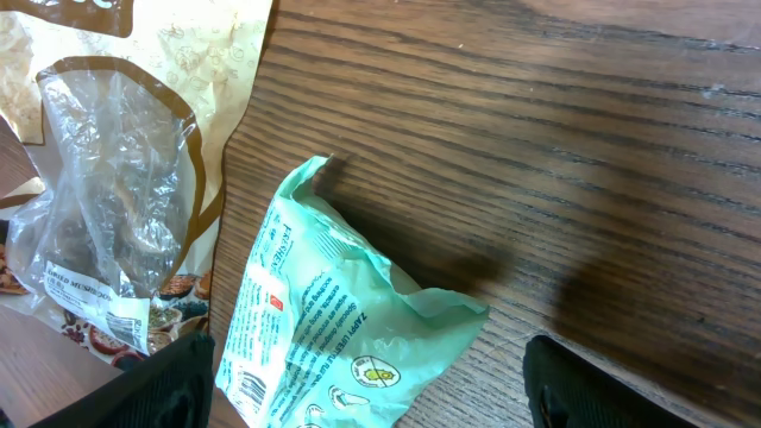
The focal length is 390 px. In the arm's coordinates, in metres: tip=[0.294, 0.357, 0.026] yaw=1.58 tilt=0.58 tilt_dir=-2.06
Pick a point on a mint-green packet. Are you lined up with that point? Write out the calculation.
Mint-green packet: at (345, 333)
Spot straight below the gripper: (376, 353)
Gap right in the picture: about -0.007 m
Gap up in the picture: about 0.005 m
Picture right, in the arm's axes = (cos(yaw), sin(yaw)) = (cos(1.58), sin(1.58)) = (-0.009, 1.000)
Picture up, in the arm's axes = (-sin(yaw), cos(yaw)) = (-1.000, -0.009)
Move = gap right * picture right + gap up * picture up = -0.007 * (-0.009, 1.000) + 0.005 * (-1.000, -0.009) = (-0.005, -0.007) m
New position = tip + move = (0.294, 0.357) + (-0.005, -0.007) = (0.289, 0.350) m
Length of the move = sqrt((-0.005)^2 + (-0.007)^2) = 0.009 m
Lined up (within 0.02 m)? 0.009 < 0.02, so yes
